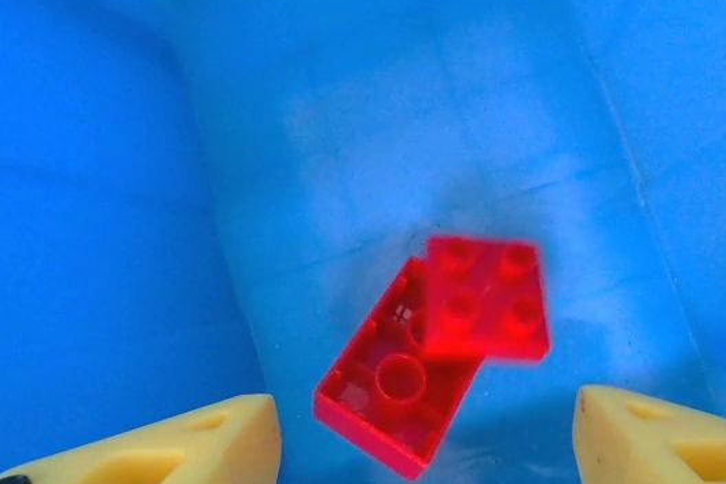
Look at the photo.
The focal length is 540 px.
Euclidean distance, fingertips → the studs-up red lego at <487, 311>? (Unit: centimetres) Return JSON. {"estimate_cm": 4}
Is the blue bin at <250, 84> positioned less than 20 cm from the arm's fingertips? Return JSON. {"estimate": true}
